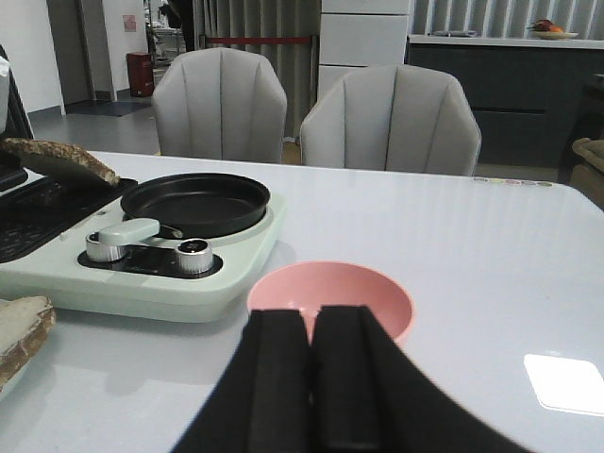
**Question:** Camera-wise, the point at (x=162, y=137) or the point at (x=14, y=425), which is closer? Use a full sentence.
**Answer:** Of the two, the point at (x=162, y=137) and the point at (x=14, y=425), the one nearest the camera is the point at (x=14, y=425).

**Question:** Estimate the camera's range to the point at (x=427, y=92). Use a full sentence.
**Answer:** The camera's distance to the point at (x=427, y=92) comes out to 127.6 centimetres.

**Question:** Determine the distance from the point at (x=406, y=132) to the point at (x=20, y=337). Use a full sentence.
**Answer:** Taking depth into account, the point at (x=406, y=132) and the point at (x=20, y=337) are 113.5 centimetres apart.

